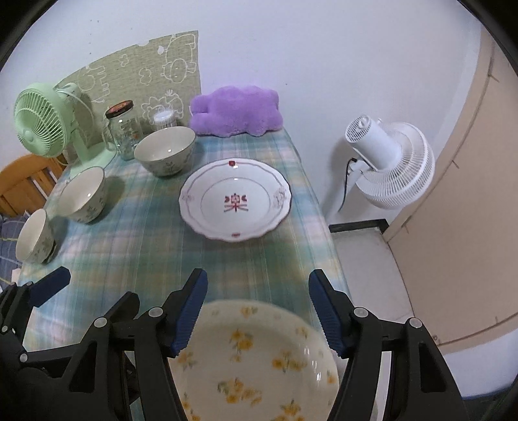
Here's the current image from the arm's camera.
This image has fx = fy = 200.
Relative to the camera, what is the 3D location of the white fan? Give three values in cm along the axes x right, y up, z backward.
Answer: [34.6, 16.0, -44.2]
